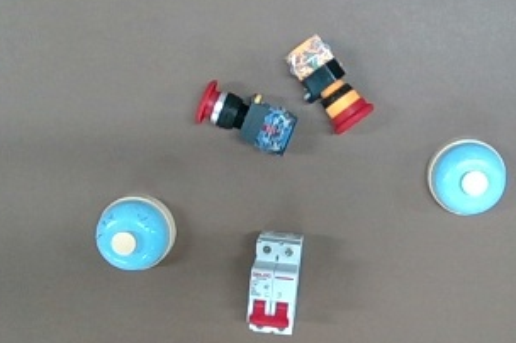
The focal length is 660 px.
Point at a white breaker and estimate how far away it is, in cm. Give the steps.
Position in the image: (277, 270)
Edges: (269, 331), (279, 233)
Apparent span = sqrt((279 - 269)**2 + (331 - 233)**2) = 99 px
True span ~ 7.7 cm
Depth = focal length * true span / apparent span = 660 * 7.7 / 99 = 51.3 cm
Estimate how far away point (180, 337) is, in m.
0.581
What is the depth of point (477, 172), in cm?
51.5
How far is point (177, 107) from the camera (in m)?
0.552
